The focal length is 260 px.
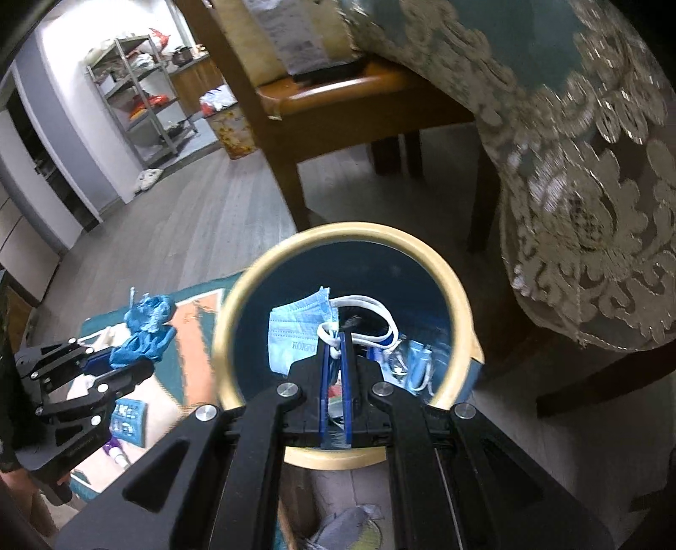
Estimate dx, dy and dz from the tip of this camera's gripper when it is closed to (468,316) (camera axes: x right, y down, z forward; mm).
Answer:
(116, -1, 75)

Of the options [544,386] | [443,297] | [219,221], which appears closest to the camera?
[443,297]

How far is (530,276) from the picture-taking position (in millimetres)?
162

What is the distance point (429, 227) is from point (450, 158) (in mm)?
376

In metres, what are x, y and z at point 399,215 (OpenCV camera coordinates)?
(0.171, -0.164, 0.671)

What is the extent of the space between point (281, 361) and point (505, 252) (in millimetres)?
209

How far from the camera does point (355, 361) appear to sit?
0.097 m

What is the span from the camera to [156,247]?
90.7cm

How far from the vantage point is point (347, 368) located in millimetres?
93

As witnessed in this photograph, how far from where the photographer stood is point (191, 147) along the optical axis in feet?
5.587

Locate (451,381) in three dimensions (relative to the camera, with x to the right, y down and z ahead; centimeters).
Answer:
(9.1, 8.3, 17.8)

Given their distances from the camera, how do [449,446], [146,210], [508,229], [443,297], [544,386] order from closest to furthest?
1. [449,446]
2. [508,229]
3. [443,297]
4. [544,386]
5. [146,210]

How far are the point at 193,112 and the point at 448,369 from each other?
12.074 ft

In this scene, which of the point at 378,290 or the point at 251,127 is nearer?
the point at 251,127

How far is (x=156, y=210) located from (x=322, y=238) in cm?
130.7

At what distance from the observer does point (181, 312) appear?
0.332m

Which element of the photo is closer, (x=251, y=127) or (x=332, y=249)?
(x=251, y=127)

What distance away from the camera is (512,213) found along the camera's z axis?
0.172 metres

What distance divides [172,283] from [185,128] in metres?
2.042

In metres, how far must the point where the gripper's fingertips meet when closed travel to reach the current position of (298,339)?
0.024

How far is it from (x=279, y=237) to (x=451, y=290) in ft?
1.923

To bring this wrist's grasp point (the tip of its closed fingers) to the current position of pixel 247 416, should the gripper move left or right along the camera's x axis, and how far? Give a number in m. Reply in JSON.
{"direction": "left", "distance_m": 0.027}

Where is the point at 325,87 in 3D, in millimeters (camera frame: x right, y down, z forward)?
(-10, -209, 233)

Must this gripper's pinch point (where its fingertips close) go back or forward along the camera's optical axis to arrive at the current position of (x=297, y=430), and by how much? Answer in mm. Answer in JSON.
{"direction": "back", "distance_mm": 65}

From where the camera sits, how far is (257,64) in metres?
0.320

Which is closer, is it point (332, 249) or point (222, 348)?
point (222, 348)

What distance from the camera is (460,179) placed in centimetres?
70.6
